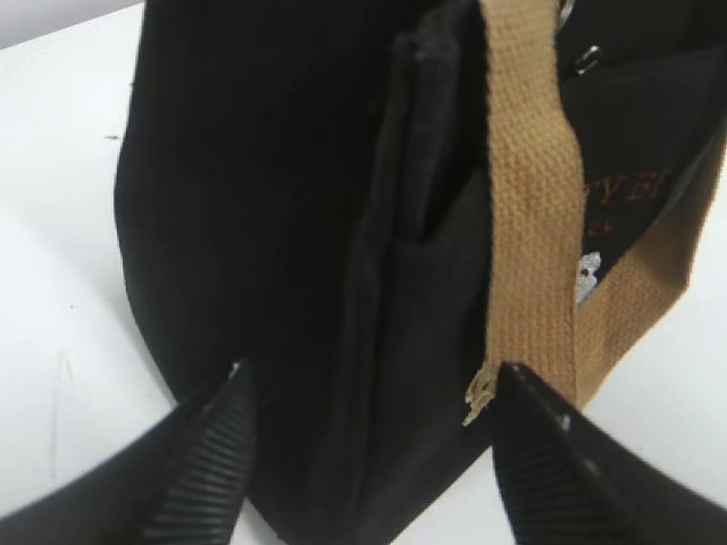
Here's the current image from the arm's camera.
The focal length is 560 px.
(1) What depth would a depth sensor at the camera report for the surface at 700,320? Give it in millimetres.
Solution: 227mm
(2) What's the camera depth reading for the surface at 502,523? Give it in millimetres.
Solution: 168mm
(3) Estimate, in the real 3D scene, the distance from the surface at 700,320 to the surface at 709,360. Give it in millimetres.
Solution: 18mm
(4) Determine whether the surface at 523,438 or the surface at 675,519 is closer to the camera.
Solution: The surface at 675,519
